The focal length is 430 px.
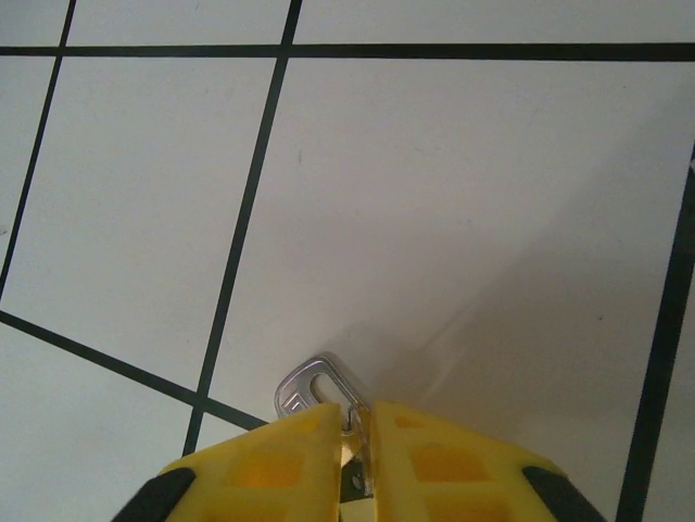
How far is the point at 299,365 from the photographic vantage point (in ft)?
0.352

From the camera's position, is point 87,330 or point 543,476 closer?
point 543,476

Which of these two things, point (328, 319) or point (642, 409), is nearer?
point (642, 409)

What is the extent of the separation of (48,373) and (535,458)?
0.492ft

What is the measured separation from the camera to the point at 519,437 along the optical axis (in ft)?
0.284

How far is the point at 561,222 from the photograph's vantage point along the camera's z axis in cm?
8.8

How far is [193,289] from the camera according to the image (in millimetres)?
123

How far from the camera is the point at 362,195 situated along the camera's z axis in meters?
0.106

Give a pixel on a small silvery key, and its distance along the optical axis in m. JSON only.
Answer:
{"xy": [316, 387], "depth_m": 0.106}

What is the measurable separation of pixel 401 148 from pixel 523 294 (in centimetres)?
4.4

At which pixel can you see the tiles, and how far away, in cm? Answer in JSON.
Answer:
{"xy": [455, 216], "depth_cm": 9.7}

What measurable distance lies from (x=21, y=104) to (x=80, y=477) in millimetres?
139

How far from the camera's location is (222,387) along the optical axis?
115 mm

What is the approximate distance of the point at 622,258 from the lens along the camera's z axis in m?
0.083

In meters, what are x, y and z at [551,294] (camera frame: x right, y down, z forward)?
(0.042, 0.006, 0.087)

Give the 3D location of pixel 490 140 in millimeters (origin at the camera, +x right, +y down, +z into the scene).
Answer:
(32, -28, 95)

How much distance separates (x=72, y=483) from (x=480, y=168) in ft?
0.495

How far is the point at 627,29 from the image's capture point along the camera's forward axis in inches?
3.44

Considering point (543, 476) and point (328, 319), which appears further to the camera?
point (328, 319)
